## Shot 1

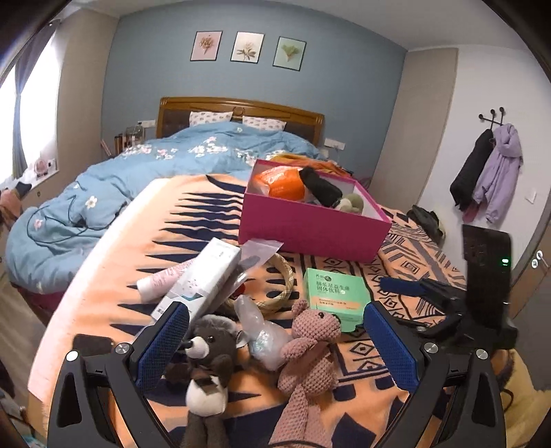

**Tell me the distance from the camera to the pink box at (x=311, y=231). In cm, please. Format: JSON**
{"result_cm": 39.0}

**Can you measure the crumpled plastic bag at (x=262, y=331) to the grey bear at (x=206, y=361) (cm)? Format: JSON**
{"result_cm": 6.5}

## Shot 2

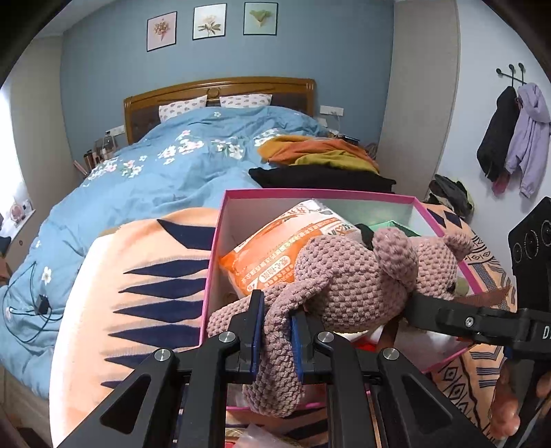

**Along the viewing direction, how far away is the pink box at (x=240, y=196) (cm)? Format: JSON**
{"result_cm": 26.8}

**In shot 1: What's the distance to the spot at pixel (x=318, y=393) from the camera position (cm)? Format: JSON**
{"result_cm": 17.8}

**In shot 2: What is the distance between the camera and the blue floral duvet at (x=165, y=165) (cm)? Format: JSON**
{"result_cm": 79.6}

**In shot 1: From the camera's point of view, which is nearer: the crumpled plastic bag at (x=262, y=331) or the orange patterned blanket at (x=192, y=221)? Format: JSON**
{"result": "crumpled plastic bag"}

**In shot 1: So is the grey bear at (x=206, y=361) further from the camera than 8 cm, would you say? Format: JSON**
{"result": true}

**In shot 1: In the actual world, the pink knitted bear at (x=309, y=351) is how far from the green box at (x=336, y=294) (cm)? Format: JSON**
{"result_cm": 13.0}

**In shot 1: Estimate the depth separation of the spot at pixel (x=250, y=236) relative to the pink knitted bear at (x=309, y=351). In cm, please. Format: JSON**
{"result_cm": 19.9}

